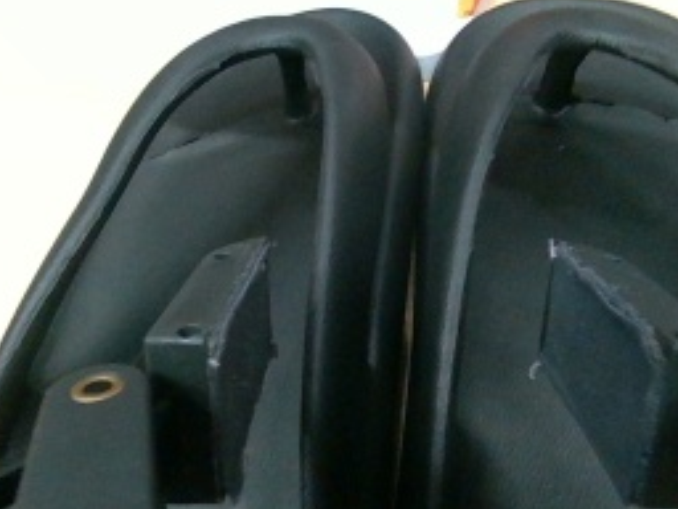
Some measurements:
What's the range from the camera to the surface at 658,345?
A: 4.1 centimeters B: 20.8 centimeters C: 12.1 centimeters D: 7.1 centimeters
D
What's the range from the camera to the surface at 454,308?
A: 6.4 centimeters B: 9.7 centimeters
B
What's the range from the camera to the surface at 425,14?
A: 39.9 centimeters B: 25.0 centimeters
B
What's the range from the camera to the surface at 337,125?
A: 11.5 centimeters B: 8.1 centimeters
A
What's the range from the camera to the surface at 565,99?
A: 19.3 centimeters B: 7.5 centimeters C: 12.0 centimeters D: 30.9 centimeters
A
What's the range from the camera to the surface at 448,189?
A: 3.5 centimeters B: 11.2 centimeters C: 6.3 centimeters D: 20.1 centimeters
B
